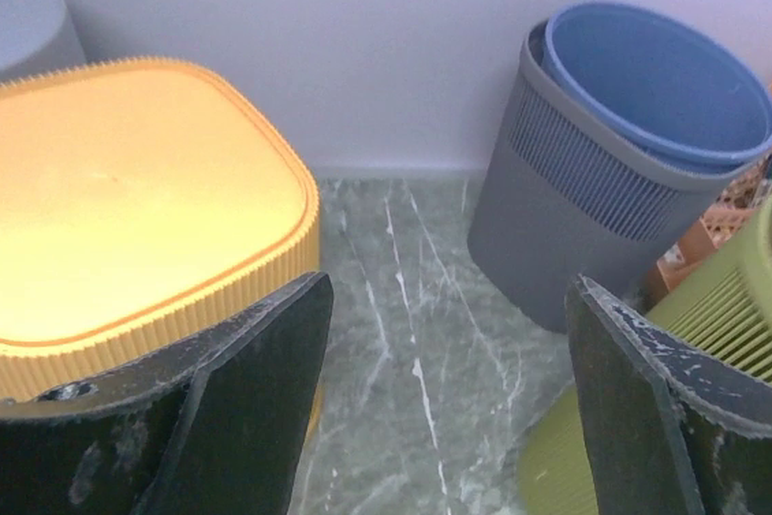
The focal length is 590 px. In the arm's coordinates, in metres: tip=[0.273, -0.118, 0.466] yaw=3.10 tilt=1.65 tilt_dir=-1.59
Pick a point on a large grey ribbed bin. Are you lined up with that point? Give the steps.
Large grey ribbed bin: at (586, 209)
Where the gripper would land if it went straight down: (365, 492)
Error right in the image ≈ 0.182 m
Error up in the image ≈ 0.306 m
Image right, in the arm's axes = (cos(yaw), sin(yaw)) = (cos(3.10), sin(3.10)) = (-0.999, 0.042)
Image up, in the arm's axes = (-sin(yaw), cos(yaw)) = (-0.042, -0.999)
Move = error right × image right + error up × image up = 0.182 × (-0.999, 0.042) + 0.306 × (-0.042, -0.999) = (-0.195, -0.298) m
Target = tip + move = (0.273, -0.118) + (-0.195, -0.298) = (0.078, -0.416) m
Length of the move = √((-0.195)² + (-0.298)²) = 0.356 m
Lined up (within 0.02 m)? 0.356 ≥ 0.02, so no
